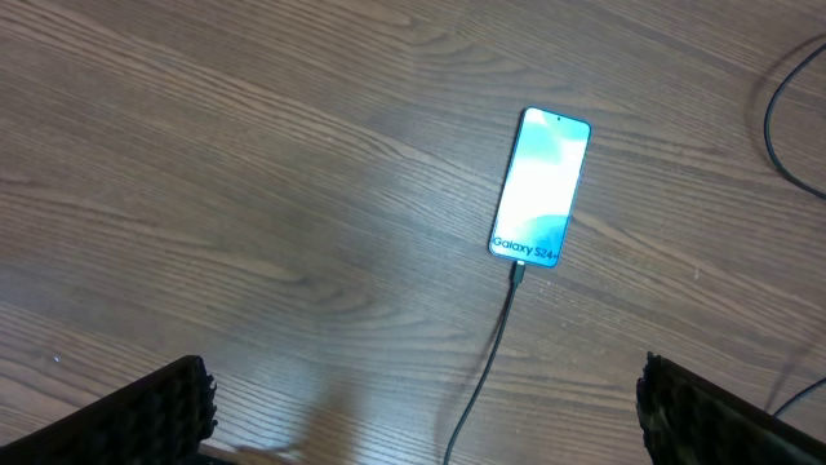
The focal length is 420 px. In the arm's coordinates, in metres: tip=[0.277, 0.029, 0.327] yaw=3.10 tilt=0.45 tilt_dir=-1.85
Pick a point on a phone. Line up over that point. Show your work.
Phone: pixel (551, 136)
Spot straight below the gripper: (375, 260)
Gap right in the image ≈ 0.180 m
Gap up in the image ≈ 0.130 m
Image right, in the arm's axes = (cos(yaw), sin(yaw)) = (cos(3.10), sin(3.10)) = (-0.999, 0.042)
Image up, in the arm's axes = (-sin(yaw), cos(yaw)) = (-0.042, -0.999)
Move = gap right × image right + gap up × image up = 0.180 × (-0.999, 0.042) + 0.130 × (-0.042, -0.999) = (-0.185, -0.122) m
Target = tip + move = (0.277, 0.029) + (-0.185, -0.122) = (0.092, -0.093) m
Distance to move = √((-0.185)² + (-0.122)²) = 0.222 m
Lined up already (within 0.02 m)? 0.222 ≥ 0.02, so no
